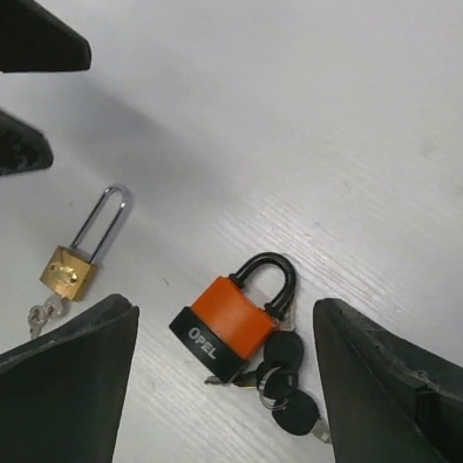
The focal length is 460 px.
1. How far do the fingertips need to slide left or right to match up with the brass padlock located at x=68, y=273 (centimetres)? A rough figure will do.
It comes to 10 cm to the left.
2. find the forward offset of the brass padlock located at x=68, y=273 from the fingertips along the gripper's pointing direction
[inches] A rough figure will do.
About 4 in along the axis.
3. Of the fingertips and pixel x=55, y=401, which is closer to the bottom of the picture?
Pixel x=55, y=401 is nearer the bottom of the picture than the fingertips.
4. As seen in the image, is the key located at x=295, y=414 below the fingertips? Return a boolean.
True.
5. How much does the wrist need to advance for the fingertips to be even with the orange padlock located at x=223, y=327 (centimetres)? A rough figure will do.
Around 4 cm to go.
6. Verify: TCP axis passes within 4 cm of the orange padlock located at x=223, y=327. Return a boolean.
false
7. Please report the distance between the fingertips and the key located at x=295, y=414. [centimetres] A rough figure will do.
Roughly 12 cm.
